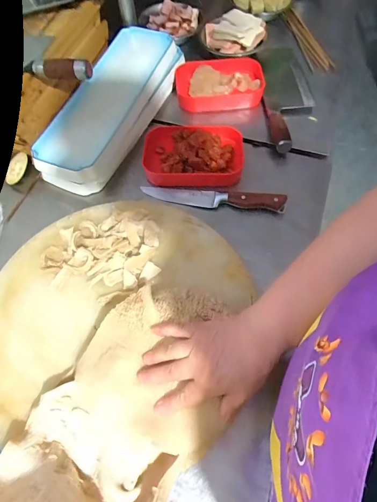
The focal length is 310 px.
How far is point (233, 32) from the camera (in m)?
0.705
